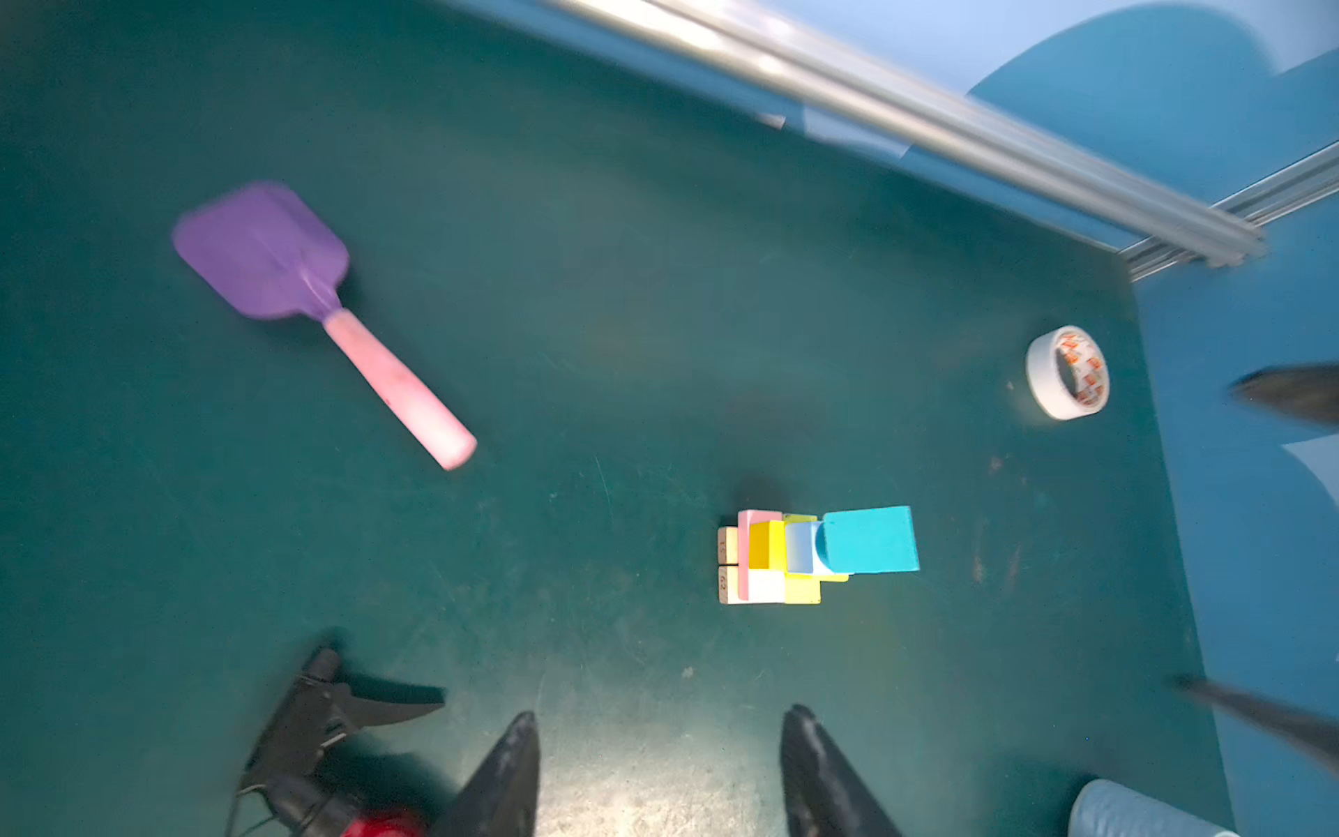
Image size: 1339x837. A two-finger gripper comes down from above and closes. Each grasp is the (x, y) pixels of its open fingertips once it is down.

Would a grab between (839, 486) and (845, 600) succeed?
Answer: Yes

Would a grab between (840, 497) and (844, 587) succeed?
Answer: Yes

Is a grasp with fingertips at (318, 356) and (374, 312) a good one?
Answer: Yes

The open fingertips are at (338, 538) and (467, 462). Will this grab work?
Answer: No

